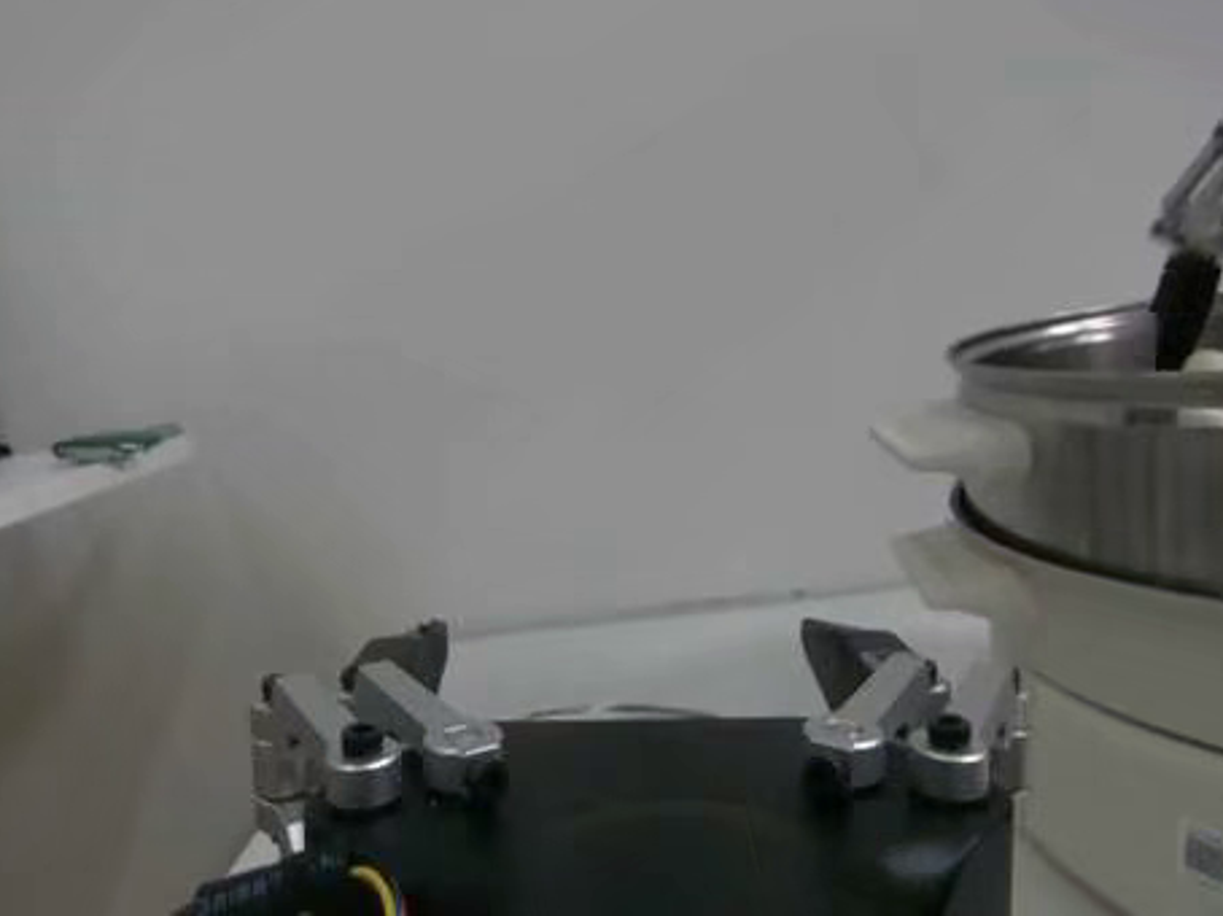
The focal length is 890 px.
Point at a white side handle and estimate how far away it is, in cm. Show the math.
Position in the image: (946, 440)
Endpoints: (880, 423), (1030, 457)
Size in pixels = √((1030 − 880)² + (457 − 423)²) = 154 px
Actual size ≈ 6.6 cm
Depth = focal length × actual size / size in pixels = 890 × 6.6 / 154 = 38.1 cm
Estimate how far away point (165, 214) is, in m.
0.730
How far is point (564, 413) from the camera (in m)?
0.724
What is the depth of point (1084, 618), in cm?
32.7
